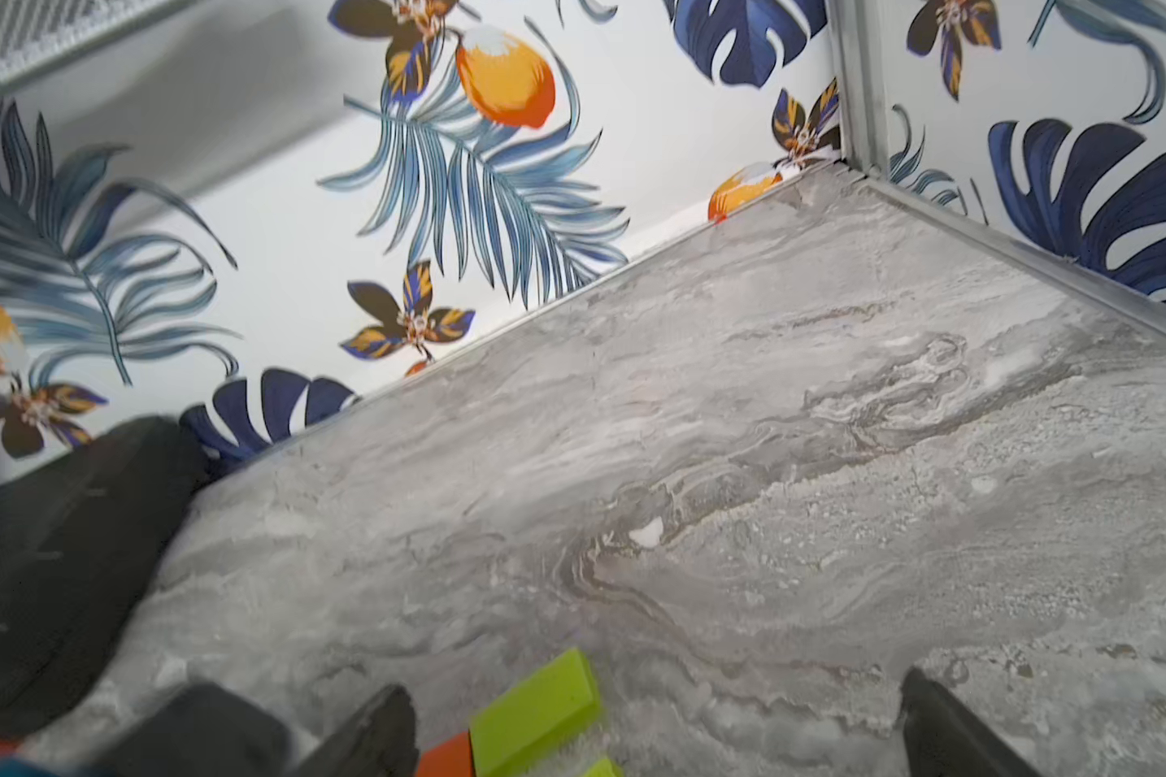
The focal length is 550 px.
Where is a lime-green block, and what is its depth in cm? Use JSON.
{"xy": [550, 707], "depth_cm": 25.8}
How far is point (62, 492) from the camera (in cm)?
48.2
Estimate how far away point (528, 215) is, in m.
0.563
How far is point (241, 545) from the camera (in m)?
0.469
